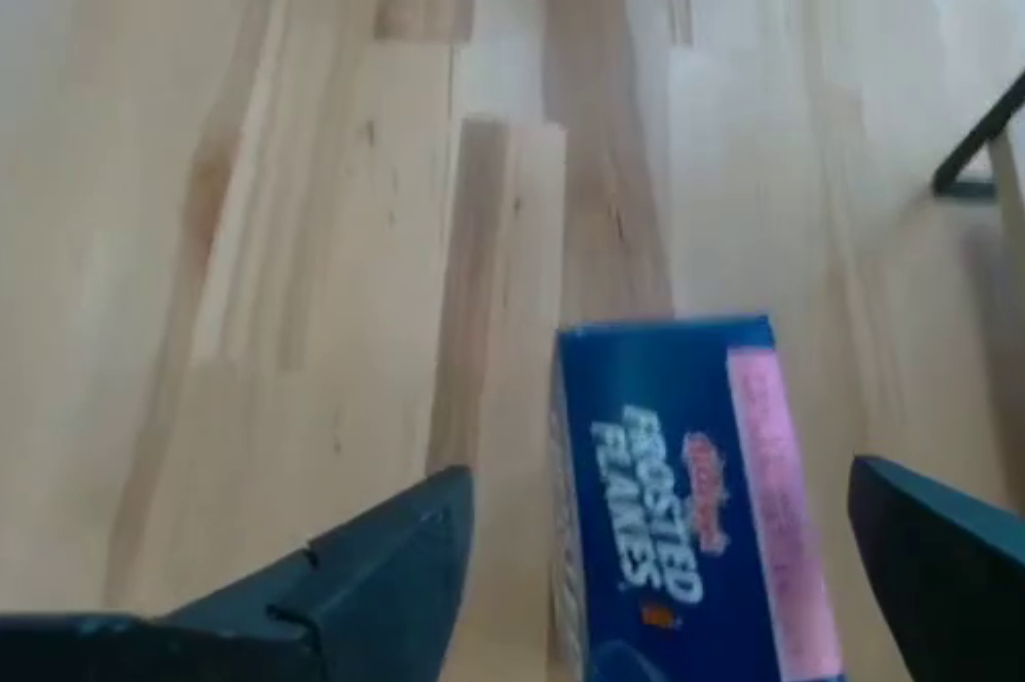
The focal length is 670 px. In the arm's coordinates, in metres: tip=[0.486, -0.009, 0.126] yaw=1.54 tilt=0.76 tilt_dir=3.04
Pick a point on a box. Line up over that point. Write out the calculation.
Box: pixel (685, 514)
Spot straight below the gripper: (665, 485)
Offset right in the picture ≈ 0.003 m
Offset up in the picture ≈ -0.005 m
Picture right, in the arm's axes = (cos(yaw), sin(yaw)) = (cos(1.54), sin(1.54)) = (0.031, 1.000)
Picture up, in the arm's axes = (-sin(yaw), cos(yaw)) = (-1.000, 0.031)
Move = offset right · picture right + offset up · picture up = 0.003 · (0.031, 1.000) + (-0.005) · (-1.000, 0.031) = (0.005, 0.003) m
Goal = tip + move = (0.486, -0.009) + (0.005, 0.003) = (0.491, -0.006) m
Length of the move = √(0.005² + 0.003²) = 0.006 m
Lined up to begin with (within 0.02 m)? 0.006 < 0.02, so yes
